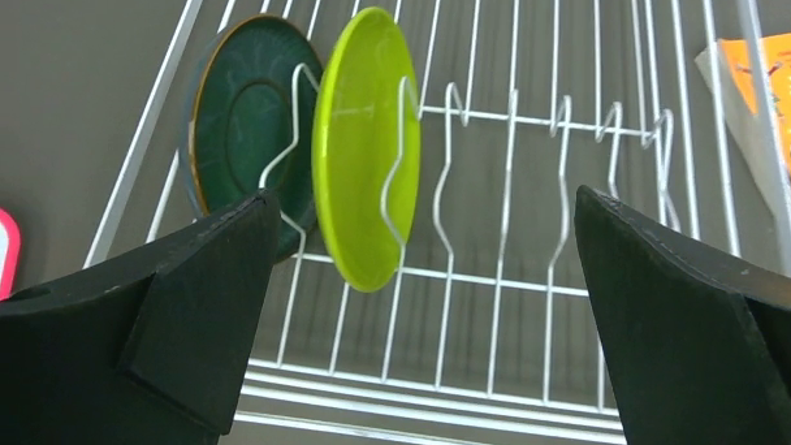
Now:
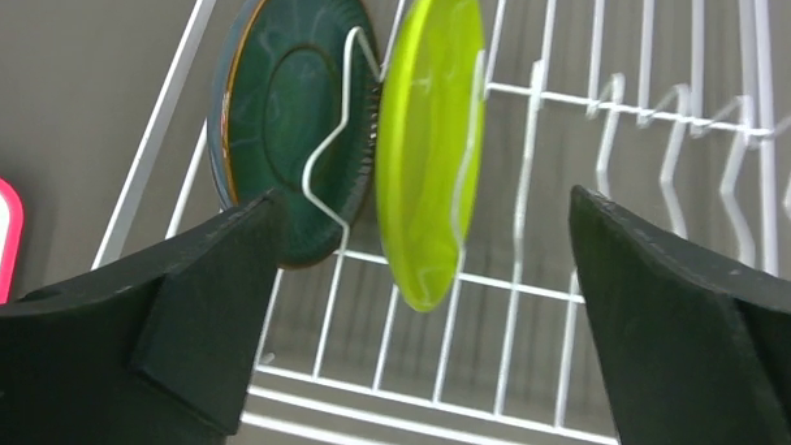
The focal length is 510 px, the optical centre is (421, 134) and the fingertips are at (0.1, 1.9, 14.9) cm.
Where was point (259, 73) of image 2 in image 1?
[220, 105]
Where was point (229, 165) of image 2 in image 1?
[198, 182]
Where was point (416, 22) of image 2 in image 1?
[335, 54]
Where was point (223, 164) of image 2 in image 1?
[193, 180]
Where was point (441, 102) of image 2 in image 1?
[381, 123]
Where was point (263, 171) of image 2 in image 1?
[229, 186]
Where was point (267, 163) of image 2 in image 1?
[232, 179]
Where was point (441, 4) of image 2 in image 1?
[364, 41]
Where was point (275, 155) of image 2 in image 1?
[238, 172]
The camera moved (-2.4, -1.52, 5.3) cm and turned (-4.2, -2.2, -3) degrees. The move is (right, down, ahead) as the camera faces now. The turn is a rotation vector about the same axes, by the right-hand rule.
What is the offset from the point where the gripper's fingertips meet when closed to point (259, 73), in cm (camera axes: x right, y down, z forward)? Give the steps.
In image 1: (220, 105)
Lens distortion: small
Without the rotation = (220, 105) rotated by (4.2, 2.2, 3) degrees = (244, 58)
Disparity in x = 244 − 259 = -15 px
Pixels from centre = 244 − 421 = -177 px
Depth = (focal length × move right − pixels from centre × move ahead) ÷ disparity = (510 × (-2.4) − (-177) × 5.3) ÷ (-15) = (-1224 − (-938.1)) ÷ (-15) = -285.9 ÷ (-15) = 19.1 cm
Right of the camera = (x − centre x) × depth ÷ focal length = (259 − 421) × 19.1 ÷ 510 = -6.1 cm
Down from the camera = (y − centre y) × depth ÷ focal length = (73 − 134) × 19.1 ÷ 510 = -2.3 cm
Offset = (right, down, depth) − fingertips = (-6.1, -2.3, 19.1) − (0.1, 1.9, 14.9) = (-6.2, -4.2, 4.2) cm
Between the fingers? no
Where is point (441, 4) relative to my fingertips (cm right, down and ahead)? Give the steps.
In image 1: (364, 41)
Lens distortion: small
Without the rotation = (364, 41) rotated by (4.2, 2.2, 3) degrees = (389, 0)
Disparity in x = 389 − 441 = -52 px
Pixels from centre = 389 − 421 = -32 px
Depth = (focal length × move right − pixels from centre × move ahead) ÷ disparity = (510 × (-2.4) − (-32) × 5.3) ÷ (-52) = (-1224 − (-169.6)) ÷ (-52) = -1054.4 ÷ (-52) = 20.3 cm
Right of the camera = (x − centre x) × depth ÷ focal length = (441 − 421) × 20.3 ÷ 510 = 0.8 cm
Down from the camera = (y − centre y) × depth ÷ focal length = (4 − 134) × 20.3 ÷ 510 = -5.2 cm
Offset = (right, down, depth) − fingertips = (0.8, -5.2, 20.3) − (0.1, 1.9, 14.9) = (0.7, -7.1, 5.4) cm
Between the fingers? no
